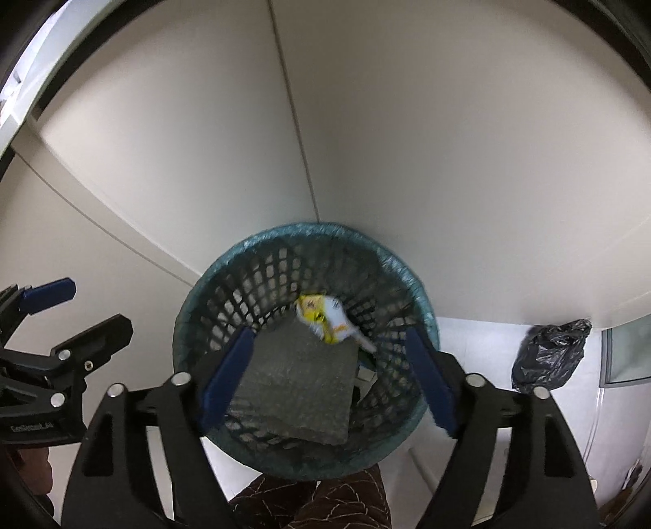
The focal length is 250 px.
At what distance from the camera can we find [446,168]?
0.166 m

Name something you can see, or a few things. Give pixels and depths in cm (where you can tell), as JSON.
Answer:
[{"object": "mesh wastebasket", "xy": [212, 301]}, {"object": "yellow wrapper", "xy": [326, 315], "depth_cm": 37.7}]

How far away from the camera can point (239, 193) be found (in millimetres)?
258

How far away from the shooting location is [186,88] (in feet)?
0.415

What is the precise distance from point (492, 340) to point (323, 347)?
63.2cm

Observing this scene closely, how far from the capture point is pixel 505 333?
2.193 feet

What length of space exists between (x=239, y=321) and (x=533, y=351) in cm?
81.0

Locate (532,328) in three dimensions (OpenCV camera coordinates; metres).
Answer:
(0.693, 0.217, 0.642)

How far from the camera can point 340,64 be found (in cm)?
10.8

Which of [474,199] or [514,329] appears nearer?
[474,199]

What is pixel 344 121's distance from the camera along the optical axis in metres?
0.149

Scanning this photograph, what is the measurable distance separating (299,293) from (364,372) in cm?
16.3

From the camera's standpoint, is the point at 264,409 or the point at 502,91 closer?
the point at 502,91

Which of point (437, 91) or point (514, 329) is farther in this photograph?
point (514, 329)

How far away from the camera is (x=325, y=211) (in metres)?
0.265

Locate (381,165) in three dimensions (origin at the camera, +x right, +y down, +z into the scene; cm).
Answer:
(3.9, -7.8, 18.3)

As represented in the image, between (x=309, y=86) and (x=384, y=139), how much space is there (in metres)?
0.063

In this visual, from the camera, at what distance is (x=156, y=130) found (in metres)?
0.166
